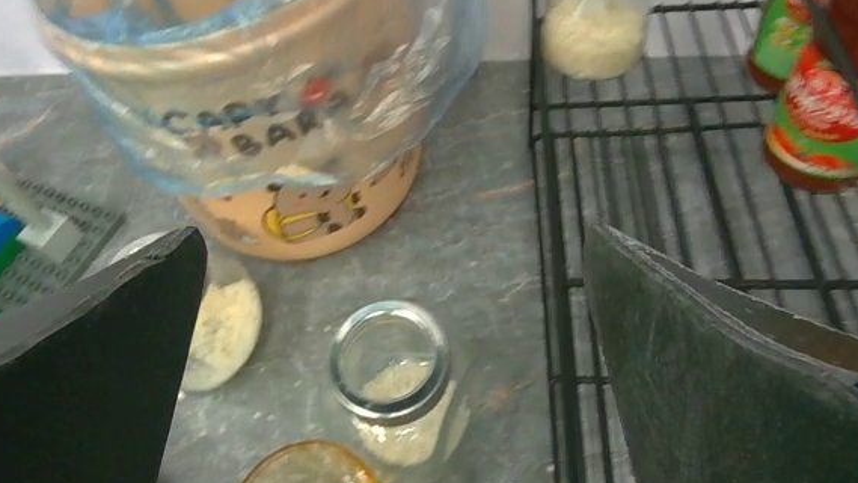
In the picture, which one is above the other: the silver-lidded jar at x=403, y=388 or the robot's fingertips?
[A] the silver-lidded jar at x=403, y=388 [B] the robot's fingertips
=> [B]
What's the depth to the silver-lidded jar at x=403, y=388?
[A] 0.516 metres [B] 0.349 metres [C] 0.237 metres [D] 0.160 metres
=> [B]
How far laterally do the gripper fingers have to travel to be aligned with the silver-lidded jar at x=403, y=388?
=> 0.004 metres right
